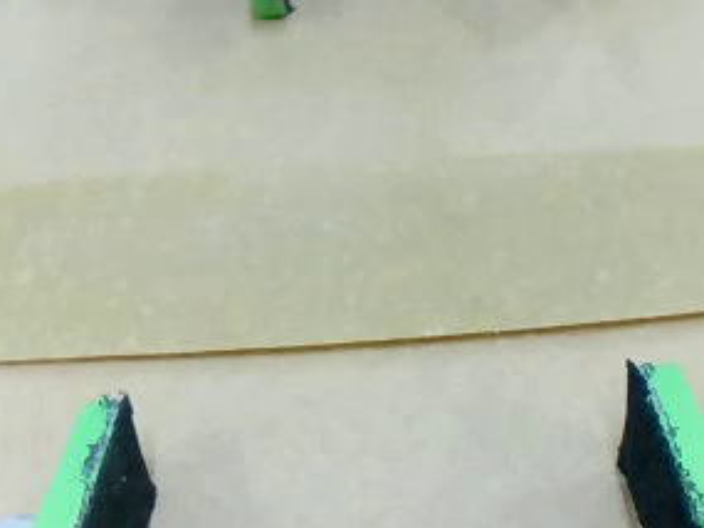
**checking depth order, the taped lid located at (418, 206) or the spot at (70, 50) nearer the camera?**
the taped lid located at (418, 206)

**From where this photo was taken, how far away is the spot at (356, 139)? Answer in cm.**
20.4 cm

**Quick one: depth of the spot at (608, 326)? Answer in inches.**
6.4 in

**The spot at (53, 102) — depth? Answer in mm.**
212 mm

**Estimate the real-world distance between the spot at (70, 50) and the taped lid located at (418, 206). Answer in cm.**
10.6 cm

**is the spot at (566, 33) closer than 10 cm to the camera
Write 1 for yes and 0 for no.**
0

